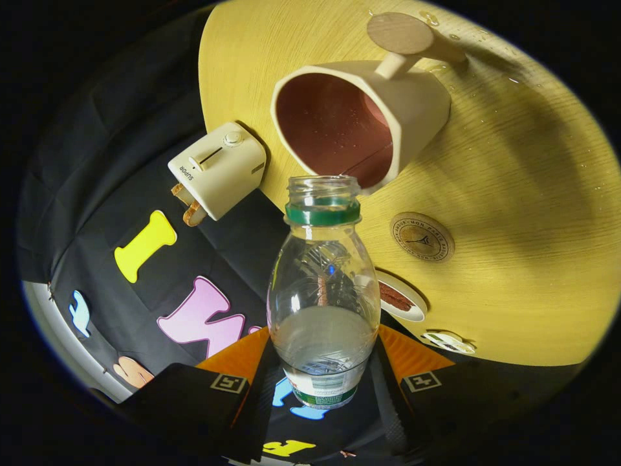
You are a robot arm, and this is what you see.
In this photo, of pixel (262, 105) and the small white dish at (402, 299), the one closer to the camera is pixel (262, 105).
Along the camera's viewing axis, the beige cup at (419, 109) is 0.08m out.
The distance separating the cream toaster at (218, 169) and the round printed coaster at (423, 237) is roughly 0.34m.
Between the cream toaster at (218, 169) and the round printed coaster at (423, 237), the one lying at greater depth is the cream toaster.
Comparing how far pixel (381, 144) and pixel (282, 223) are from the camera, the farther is pixel (282, 223).
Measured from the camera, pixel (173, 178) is 0.70m away.
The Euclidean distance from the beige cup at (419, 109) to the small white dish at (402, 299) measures 0.39m.
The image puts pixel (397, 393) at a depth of 0.05m.
